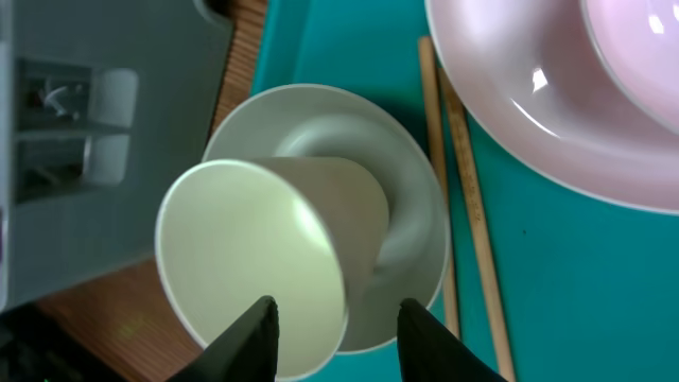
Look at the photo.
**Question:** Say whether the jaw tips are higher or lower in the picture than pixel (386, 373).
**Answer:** Higher

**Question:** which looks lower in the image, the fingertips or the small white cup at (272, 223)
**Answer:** The fingertips

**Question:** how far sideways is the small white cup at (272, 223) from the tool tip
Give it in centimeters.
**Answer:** Left by 2.9 centimetres

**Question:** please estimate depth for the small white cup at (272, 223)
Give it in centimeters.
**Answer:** 15.2 centimetres

